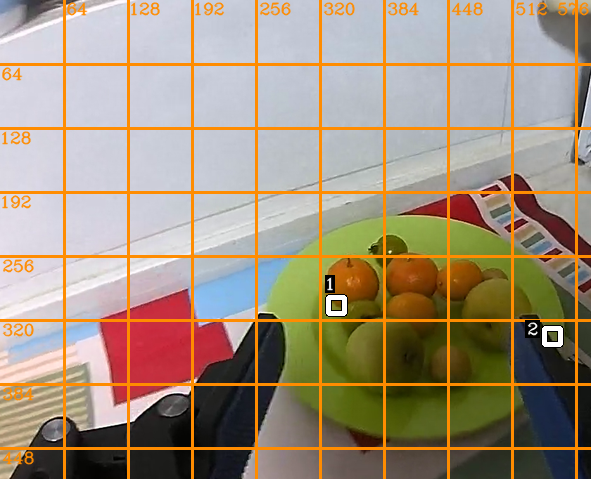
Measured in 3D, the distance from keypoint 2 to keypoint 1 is 0.165 m.
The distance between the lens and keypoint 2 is 0.260 m.
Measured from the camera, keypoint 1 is 0.335 m away.
